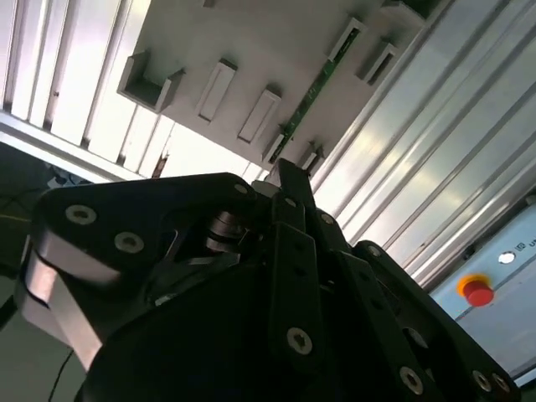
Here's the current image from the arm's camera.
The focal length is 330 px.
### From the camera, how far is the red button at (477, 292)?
14.4 in.

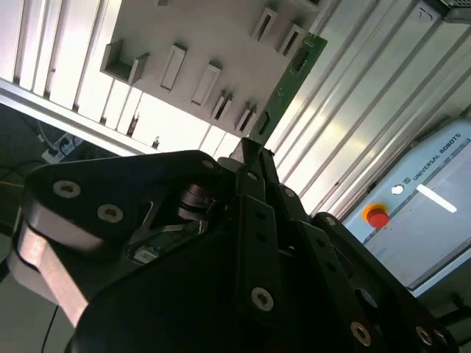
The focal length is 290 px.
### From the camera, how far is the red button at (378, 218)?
16.8 in.

